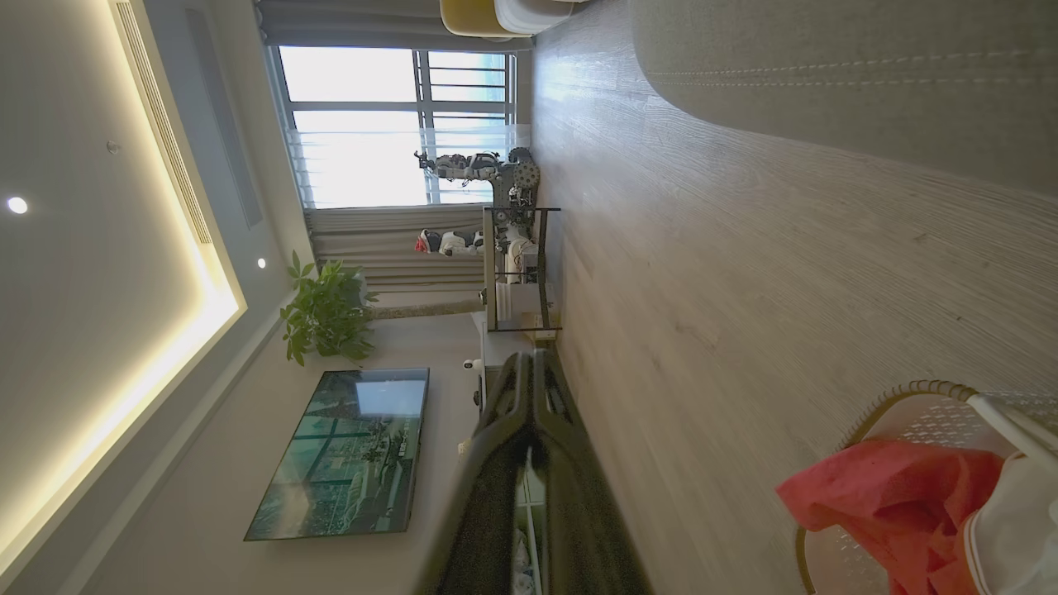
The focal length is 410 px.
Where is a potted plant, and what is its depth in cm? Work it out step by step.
Pixel: (326, 309)
Endpoints: (322, 266), (329, 356)
Span in pixels = √((329 - 322)² + (356 - 266)²) = 90 px
Physical span ≈ 80.0 cm
Distance from the camera = focal length · physical span / span in pixels = 410 · 80.0 / 90 = 364.4 cm
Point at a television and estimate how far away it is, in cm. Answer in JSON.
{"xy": [347, 450], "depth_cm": 260.9}
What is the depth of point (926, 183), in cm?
43.8
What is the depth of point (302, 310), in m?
3.536
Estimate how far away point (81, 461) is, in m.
2.213
